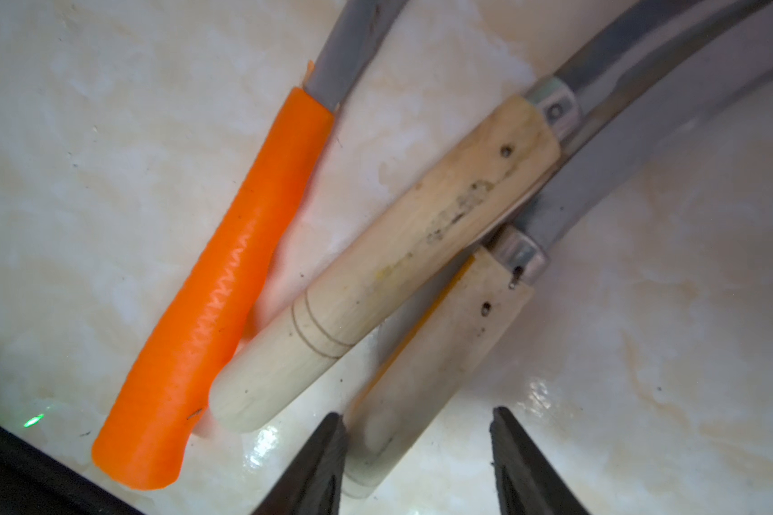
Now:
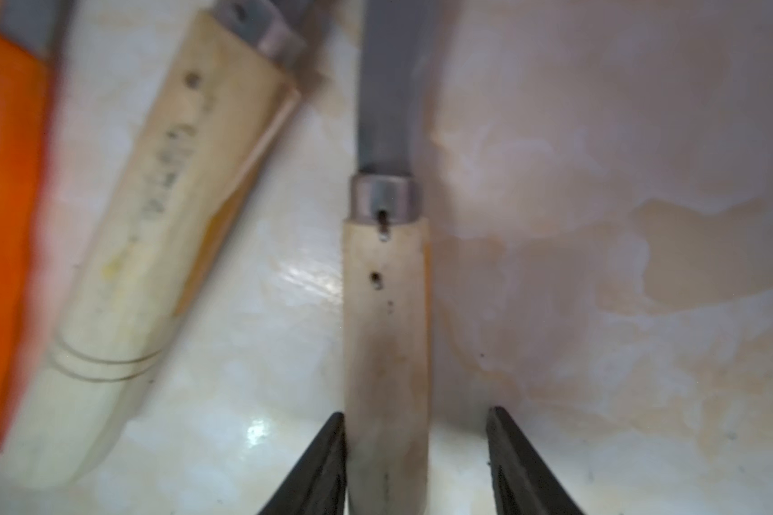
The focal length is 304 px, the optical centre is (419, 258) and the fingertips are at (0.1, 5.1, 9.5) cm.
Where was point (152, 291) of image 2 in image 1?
[397, 298]
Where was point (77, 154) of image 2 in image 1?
[328, 185]
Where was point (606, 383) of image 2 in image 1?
out of view
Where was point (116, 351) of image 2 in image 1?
[349, 336]
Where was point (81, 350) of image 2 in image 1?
[327, 328]
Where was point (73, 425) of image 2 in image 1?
[287, 386]
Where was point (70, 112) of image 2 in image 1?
[333, 152]
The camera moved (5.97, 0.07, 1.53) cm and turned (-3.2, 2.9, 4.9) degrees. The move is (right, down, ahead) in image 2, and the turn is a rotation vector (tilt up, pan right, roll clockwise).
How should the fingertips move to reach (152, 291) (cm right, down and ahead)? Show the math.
Same point in image 1: (397, 298)
Lens distortion: small
Corrected for the turn = (397, 298) rotated by (3.2, -2.9, -4.9) degrees = (384, 283)
Disparity in x = 384 - 152 = 232 px
Pixels from centre = 384 - 419 = -35 px
Depth = (focal length * move right - pixels from centre * move ahead) / disparity = (304 * 5.97 - (-35) * 1.53) / 232 = (1814.88 - (-53.55)) / 232 = 1868.43 / 232 = 8.1 cm
Right of the camera = (x - centre x) * depth / focal length = (152 - 419) * 8.1 / 304 = -7.1 cm
Down from the camera = (y - centre y) * depth / focal length = (291 - 258) * 8.1 / 304 = 0.9 cm
Offset = (right, down, depth) - fingertips = (-7.1, 0.9, 8.1) - (0.1, 5.1, 9.5) = (-7.2, -4.2, -1.4) cm
Between the fingers? no
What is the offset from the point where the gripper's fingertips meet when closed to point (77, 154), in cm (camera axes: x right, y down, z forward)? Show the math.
Same point in image 1: (328, 185)
Lens distortion: small
Corrected for the turn = (328, 185) rotated by (3.2, -2.9, -4.9) degrees = (303, 174)
Disparity in x = 303 - 77 = 226 px
Pixels from centre = 303 - 419 = -116 px
Depth = (focal length * move right - pixels from centre * move ahead) / disparity = (304 * 5.97 - (-116) * 1.53) / 226 = (1814.88 - (-177.48)) / 226 = 1992.36 / 226 = 8.8 cm
Right of the camera ~ -10.0 cm
Down from the camera ~ -2.8 cm
Offset = (right, down, depth) - fingertips = (-10.0, -2.8, 8.8) - (0.1, 5.1, 9.5) = (-10.1, -7.9, -0.7) cm
Between the fingers? no
